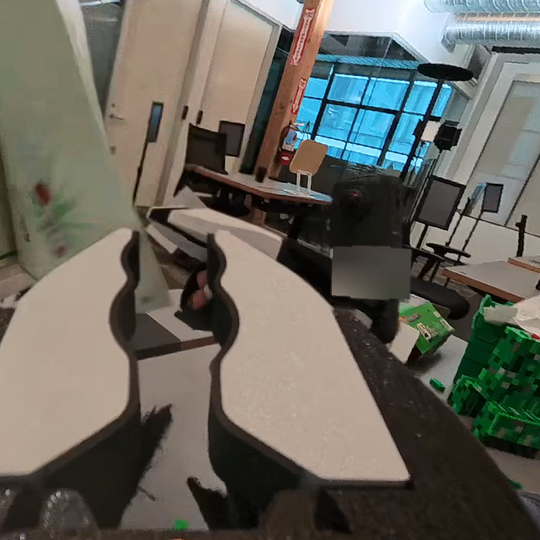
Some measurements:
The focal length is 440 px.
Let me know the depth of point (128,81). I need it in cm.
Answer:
About 411.7 cm.
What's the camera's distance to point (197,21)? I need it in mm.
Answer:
I'd say 4481 mm.
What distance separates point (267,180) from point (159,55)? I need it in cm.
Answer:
Approximately 198.6 cm.
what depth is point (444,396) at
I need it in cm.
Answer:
75.1 cm.
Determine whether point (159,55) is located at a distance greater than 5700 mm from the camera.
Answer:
no
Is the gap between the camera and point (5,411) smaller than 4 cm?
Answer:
no
